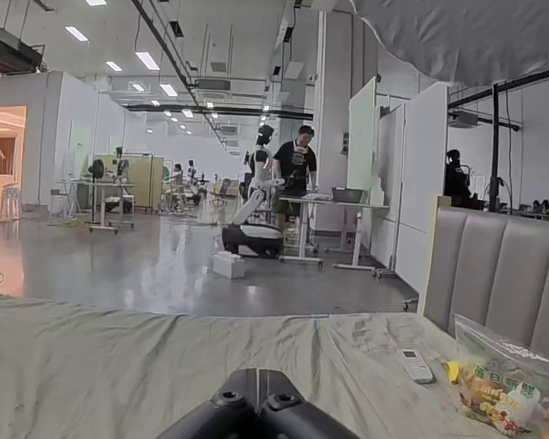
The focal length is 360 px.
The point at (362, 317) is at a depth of 1.07 m.
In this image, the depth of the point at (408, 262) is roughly 3.11 m.
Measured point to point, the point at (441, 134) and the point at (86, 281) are 3.16 m apart.
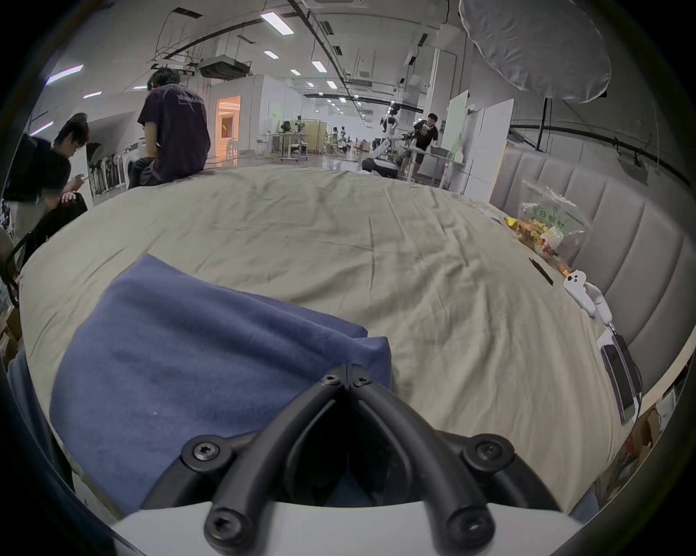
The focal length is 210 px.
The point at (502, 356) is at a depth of 0.16 m.
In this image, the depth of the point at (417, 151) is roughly 3.23 m.
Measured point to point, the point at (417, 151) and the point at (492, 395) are 4.12 m apart.
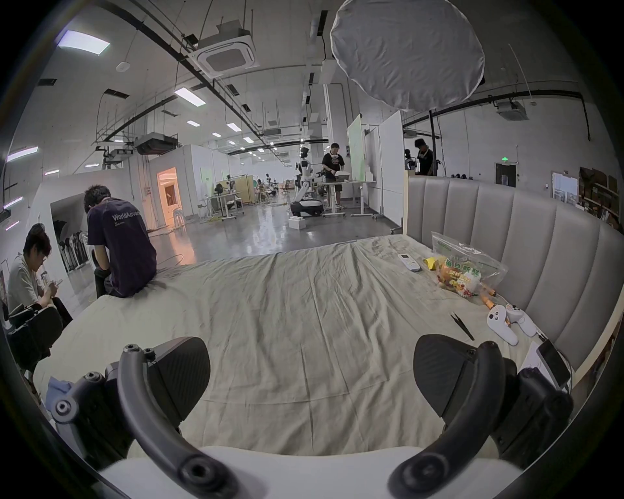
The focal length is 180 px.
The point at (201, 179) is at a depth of 5.86 m.
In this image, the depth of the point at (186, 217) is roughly 5.91 m.
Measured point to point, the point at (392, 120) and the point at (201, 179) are 6.59 m apart.
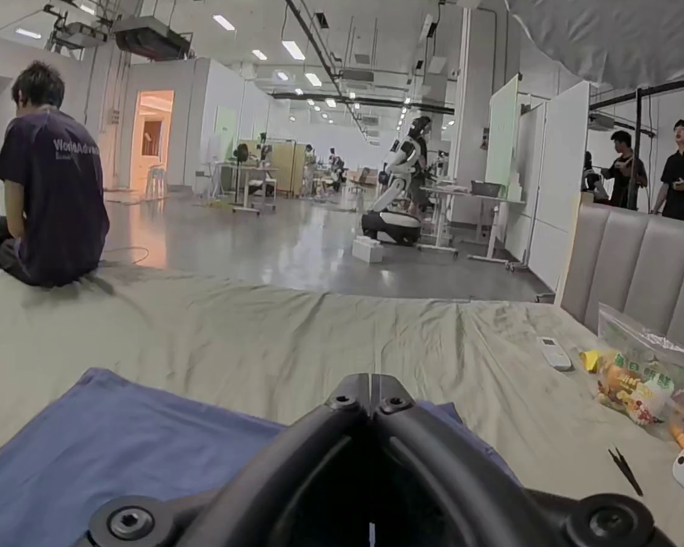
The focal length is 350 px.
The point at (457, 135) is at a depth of 5.23 m.
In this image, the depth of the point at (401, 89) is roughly 6.73 m.
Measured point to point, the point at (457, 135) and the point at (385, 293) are 3.95 m apart.
